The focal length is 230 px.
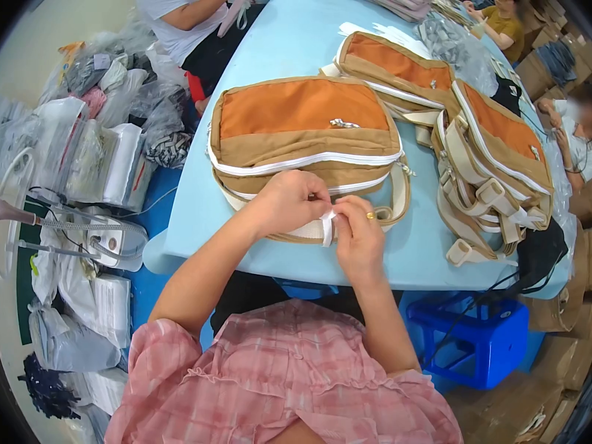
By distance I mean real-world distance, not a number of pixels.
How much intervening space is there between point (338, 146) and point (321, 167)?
4.0 cm

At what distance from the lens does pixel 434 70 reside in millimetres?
379

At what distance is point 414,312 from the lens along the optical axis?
3.261ft

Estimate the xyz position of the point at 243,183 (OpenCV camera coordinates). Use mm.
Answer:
(-70, -51, 294)

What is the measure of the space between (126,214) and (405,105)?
4.748ft

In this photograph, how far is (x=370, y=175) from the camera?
12.40 inches

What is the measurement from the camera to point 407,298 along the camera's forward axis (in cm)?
109.1

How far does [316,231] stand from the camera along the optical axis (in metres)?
0.32

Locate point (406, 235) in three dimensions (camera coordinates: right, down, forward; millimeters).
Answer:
(180, 22, 340)

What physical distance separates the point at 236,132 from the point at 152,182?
3.676 feet

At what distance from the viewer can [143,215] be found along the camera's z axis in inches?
43.09

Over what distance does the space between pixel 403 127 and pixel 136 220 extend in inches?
54.22

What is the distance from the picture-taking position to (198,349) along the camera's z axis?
24.0 centimetres

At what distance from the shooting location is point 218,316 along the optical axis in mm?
535

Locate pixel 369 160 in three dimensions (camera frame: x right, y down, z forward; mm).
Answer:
(106, -90, 309)

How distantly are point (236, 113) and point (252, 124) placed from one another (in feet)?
0.10

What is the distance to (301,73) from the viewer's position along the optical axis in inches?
16.05
